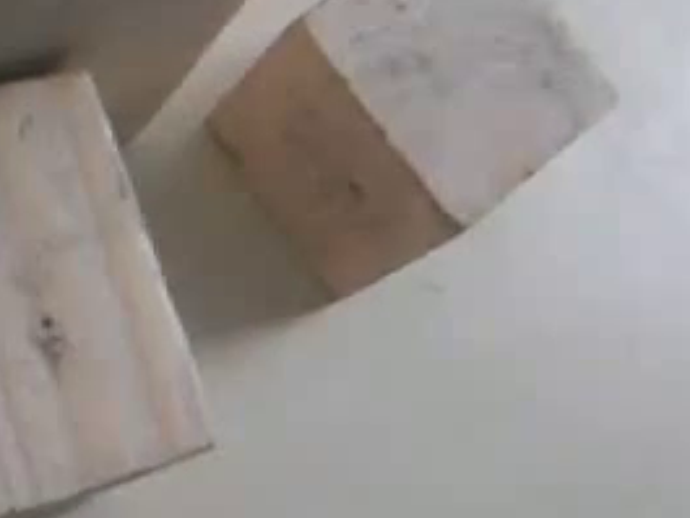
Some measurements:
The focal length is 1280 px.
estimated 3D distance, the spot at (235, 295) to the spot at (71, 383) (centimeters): 6.9
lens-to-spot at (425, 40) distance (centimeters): 19.3
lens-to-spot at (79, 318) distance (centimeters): 14.8
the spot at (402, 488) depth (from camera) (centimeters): 21.7
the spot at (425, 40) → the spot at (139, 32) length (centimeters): 4.9
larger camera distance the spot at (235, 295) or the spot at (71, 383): spot at (235, 295)
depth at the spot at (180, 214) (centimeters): 21.2
